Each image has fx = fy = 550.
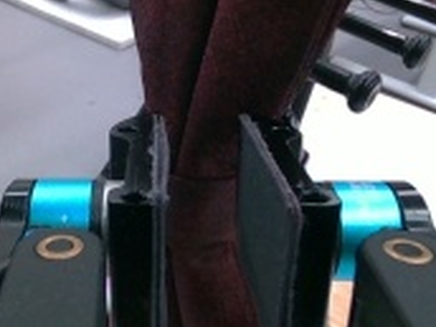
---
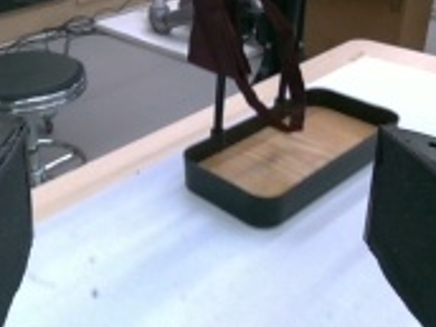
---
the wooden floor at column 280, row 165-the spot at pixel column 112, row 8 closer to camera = wooden floor at column 280, row 165
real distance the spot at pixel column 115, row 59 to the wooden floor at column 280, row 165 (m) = 2.09
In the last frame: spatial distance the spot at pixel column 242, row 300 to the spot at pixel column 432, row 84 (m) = 0.42
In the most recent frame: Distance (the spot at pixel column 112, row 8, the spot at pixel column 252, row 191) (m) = 2.81
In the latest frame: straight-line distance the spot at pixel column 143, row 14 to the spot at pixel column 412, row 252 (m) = 3.00
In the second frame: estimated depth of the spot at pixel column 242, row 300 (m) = 0.36
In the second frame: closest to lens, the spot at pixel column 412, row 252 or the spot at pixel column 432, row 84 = spot at pixel column 412, row 252
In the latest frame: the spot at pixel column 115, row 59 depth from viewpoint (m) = 2.45
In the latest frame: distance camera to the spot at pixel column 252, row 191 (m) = 0.45
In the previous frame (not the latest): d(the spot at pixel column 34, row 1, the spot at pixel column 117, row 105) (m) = 0.87
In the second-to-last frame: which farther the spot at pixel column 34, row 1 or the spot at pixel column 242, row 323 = spot at pixel column 34, row 1
